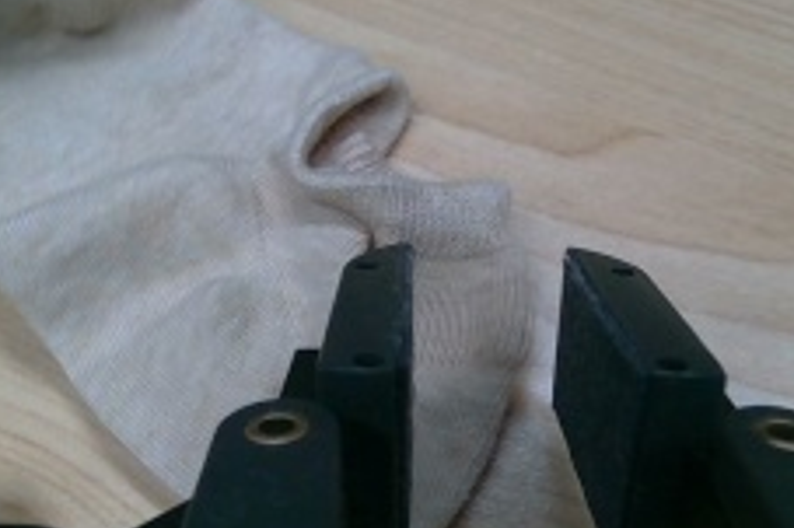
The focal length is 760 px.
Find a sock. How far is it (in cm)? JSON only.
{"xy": [113, 190], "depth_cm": 12.0}
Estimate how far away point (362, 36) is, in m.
0.168
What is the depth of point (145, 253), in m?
0.120
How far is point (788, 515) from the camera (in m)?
0.060
